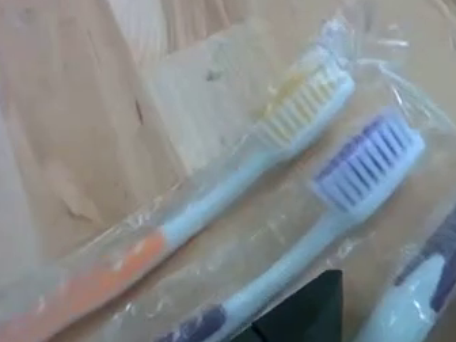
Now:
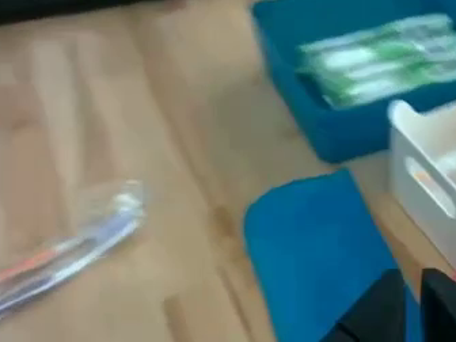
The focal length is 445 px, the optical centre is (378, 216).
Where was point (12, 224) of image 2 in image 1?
[39, 158]
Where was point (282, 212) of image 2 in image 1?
out of view
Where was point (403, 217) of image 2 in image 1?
out of view
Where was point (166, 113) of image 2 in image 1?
out of view
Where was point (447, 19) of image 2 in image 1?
out of view
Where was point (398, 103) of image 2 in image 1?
out of view
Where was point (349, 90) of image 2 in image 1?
out of view
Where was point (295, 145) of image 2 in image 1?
out of view
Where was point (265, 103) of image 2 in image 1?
out of view
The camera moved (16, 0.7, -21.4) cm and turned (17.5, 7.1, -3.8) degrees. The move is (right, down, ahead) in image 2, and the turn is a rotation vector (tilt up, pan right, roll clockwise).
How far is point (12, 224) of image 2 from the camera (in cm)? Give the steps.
In image 1: (39, 158)
Lens distortion: too large to triangulate
Estimated depth ≈ 33.2 cm
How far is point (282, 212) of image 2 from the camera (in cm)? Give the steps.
In image 1: out of view, so can't triangulate
Estimated depth ≈ 36.0 cm
